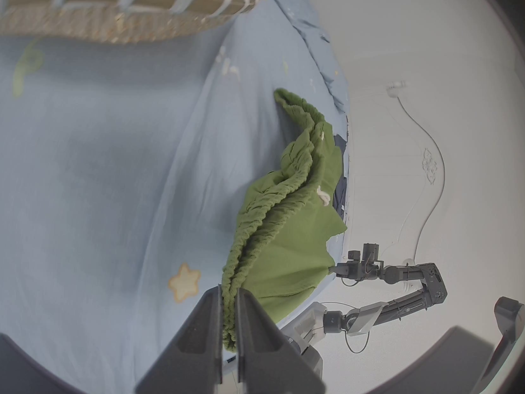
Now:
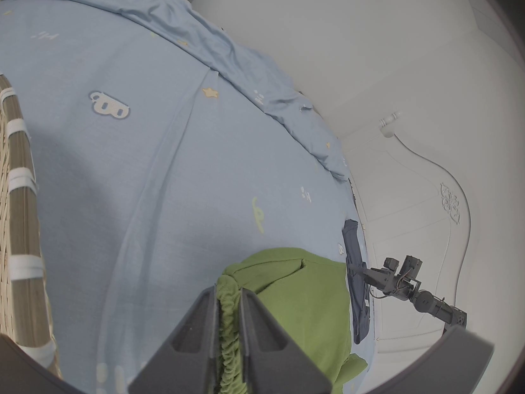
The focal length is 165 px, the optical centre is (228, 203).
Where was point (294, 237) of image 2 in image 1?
[303, 95]
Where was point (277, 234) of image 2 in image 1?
[293, 82]
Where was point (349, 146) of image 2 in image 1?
[355, 93]
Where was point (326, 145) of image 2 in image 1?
[334, 72]
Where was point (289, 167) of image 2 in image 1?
[304, 63]
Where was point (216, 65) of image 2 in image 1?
out of view
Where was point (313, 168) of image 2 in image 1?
[320, 81]
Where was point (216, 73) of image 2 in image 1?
out of view
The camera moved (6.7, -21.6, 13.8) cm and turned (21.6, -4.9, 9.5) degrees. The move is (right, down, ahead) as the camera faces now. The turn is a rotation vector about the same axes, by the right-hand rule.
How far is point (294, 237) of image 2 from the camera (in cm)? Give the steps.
Same point in image 1: (303, 95)
Lens distortion: too large to triangulate
Depth ≈ 27.5 cm
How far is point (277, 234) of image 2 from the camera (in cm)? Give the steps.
Same point in image 1: (293, 82)
Lens distortion: too large to triangulate
Depth ≈ 24.4 cm
